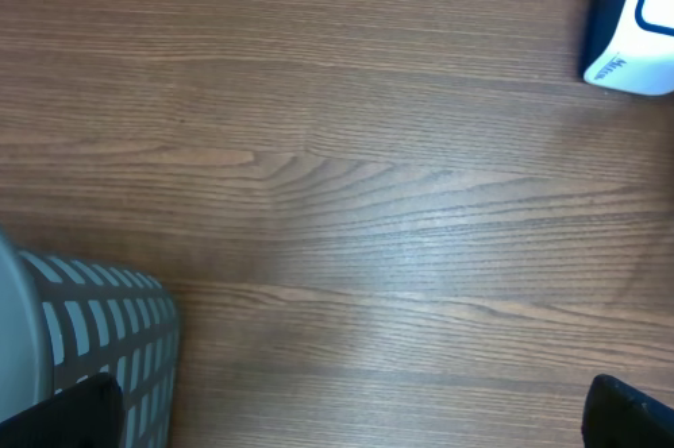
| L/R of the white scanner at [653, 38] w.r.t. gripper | Right |
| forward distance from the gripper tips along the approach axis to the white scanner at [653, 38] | 333 millimetres |
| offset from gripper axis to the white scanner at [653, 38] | Right by 255 millimetres, then up by 67 millimetres |
